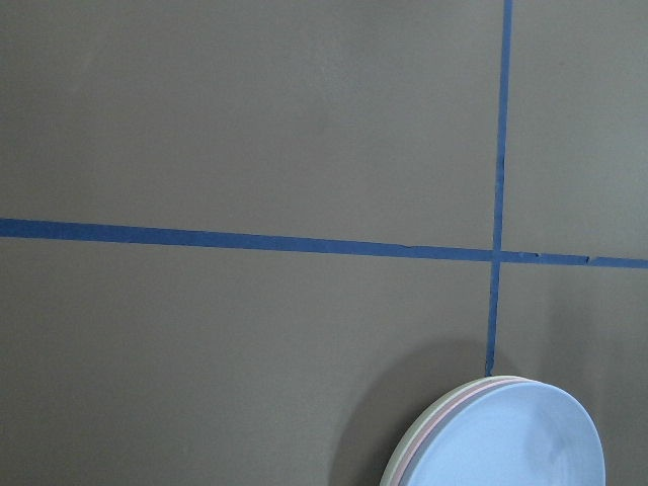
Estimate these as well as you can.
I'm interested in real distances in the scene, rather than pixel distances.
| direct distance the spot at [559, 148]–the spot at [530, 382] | 21.9 centimetres. |
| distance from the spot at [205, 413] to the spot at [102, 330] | 8.4 centimetres. |
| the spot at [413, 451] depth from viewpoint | 33.9 centimetres. |
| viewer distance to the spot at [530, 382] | 38.1 centimetres. |
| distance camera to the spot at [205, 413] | 30.5 centimetres. |
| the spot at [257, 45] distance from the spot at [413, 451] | 30.3 centimetres. |
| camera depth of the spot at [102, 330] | 27.8 centimetres. |
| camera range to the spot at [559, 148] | 44.4 centimetres. |
